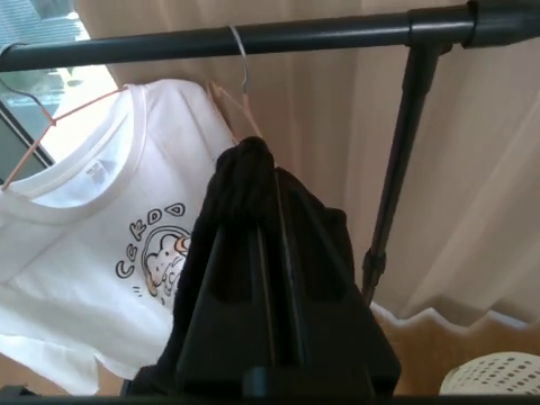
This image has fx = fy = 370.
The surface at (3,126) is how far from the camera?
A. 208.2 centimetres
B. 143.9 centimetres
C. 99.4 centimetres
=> C
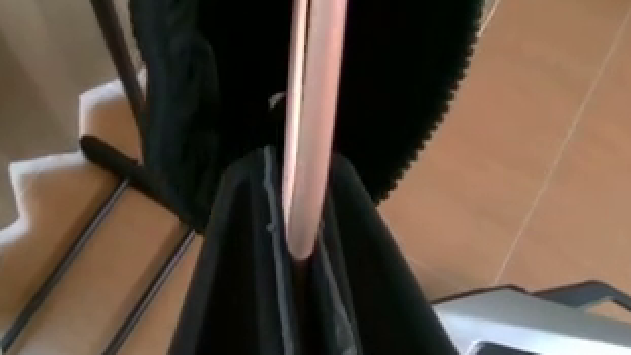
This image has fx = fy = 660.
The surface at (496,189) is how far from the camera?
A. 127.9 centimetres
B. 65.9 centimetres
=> A
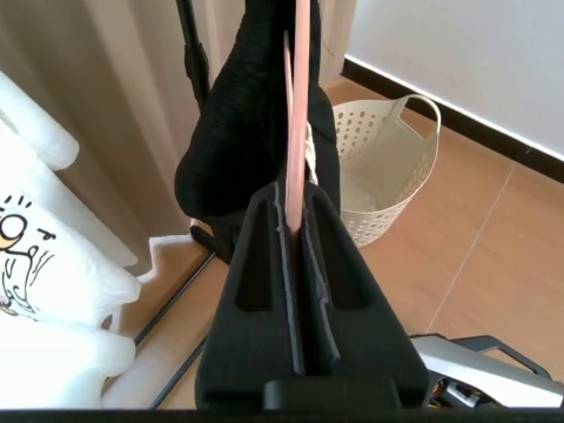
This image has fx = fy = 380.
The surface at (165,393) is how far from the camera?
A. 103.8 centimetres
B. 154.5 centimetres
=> A
